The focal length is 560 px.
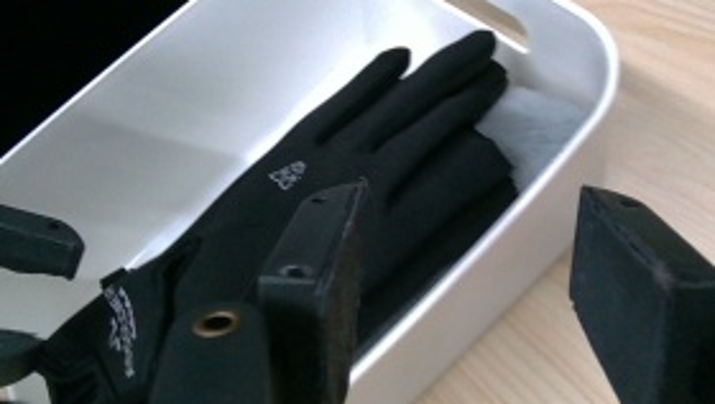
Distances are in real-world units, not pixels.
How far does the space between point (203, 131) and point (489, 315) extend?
0.195 meters

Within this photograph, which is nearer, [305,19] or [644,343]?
[644,343]

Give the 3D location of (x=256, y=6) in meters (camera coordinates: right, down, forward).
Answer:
(-0.054, -0.105, 0.302)

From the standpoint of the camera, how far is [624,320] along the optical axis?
0.080 m

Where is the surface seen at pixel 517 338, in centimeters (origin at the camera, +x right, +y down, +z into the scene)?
(7.0, 6.0, 23.8)

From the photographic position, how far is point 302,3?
12.35 inches

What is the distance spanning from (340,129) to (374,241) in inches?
2.39

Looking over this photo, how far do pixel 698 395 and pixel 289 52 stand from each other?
0.961 ft

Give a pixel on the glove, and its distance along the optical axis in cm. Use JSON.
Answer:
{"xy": [384, 159], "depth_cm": 19.3}

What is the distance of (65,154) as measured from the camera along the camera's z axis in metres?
0.293

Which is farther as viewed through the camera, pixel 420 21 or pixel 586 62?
pixel 420 21

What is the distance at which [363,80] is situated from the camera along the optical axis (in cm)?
23.1

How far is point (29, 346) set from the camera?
0.566 ft

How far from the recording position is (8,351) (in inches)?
6.65

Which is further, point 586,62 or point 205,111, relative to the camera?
point 205,111

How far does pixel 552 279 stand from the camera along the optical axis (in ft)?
0.797

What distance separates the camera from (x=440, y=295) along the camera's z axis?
16.3 cm
